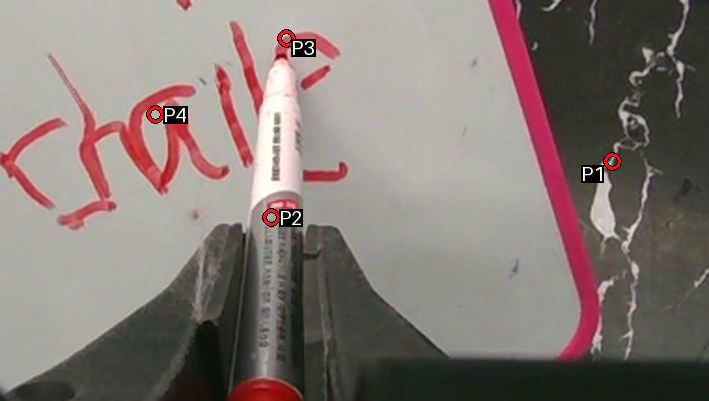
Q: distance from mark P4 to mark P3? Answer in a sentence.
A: It's about 4.3 cm.
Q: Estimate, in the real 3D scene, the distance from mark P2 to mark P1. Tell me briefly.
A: ~20.6 cm
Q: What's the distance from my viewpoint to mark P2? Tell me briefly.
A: Roughly 14.3 cm from the viewpoint.
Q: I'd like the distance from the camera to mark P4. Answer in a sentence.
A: The camera is 22.2 cm from mark P4.
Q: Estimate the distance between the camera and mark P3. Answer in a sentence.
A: It's about 21.4 cm away.
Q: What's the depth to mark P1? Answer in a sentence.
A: It's about 31.4 cm away.
